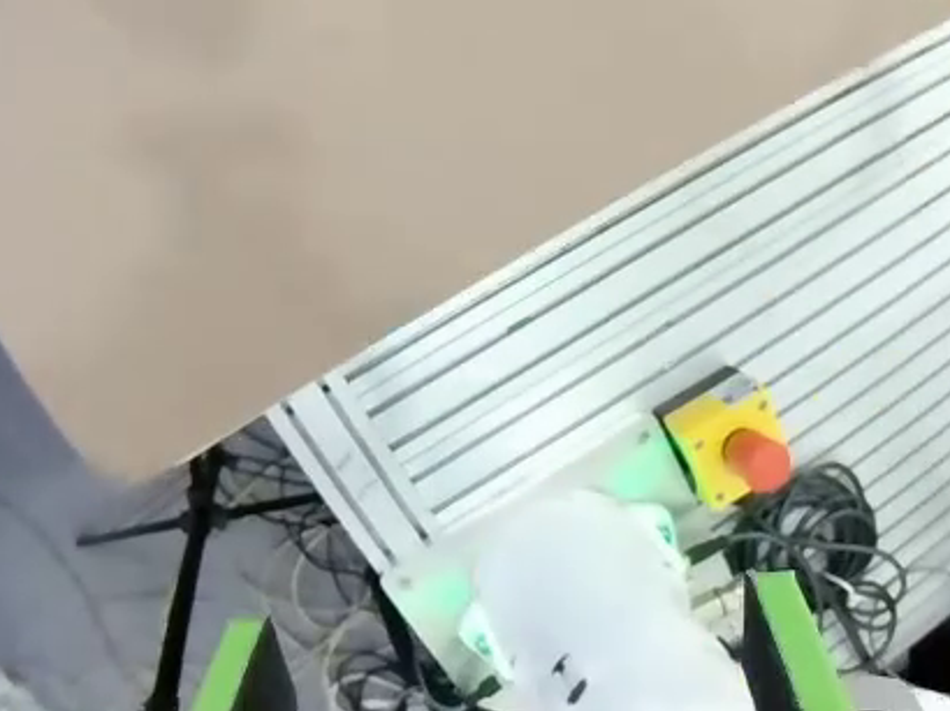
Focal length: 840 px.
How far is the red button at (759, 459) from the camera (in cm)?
59.5
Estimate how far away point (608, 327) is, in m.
0.614
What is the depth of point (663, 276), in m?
0.613
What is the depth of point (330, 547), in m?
1.442
